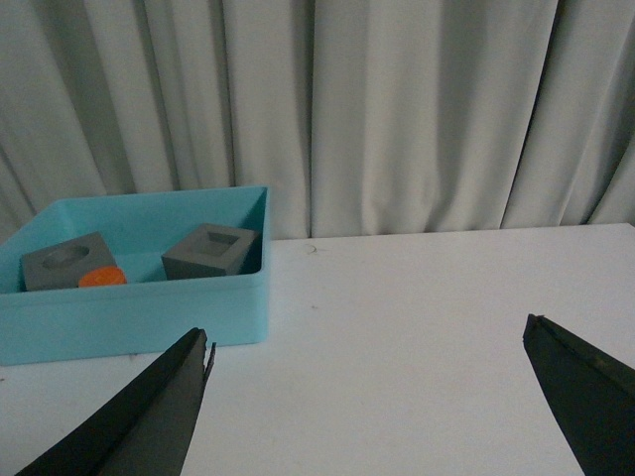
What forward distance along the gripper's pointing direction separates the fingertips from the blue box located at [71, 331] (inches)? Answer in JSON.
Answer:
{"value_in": 9.3}
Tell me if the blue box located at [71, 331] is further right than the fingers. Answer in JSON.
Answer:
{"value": false}
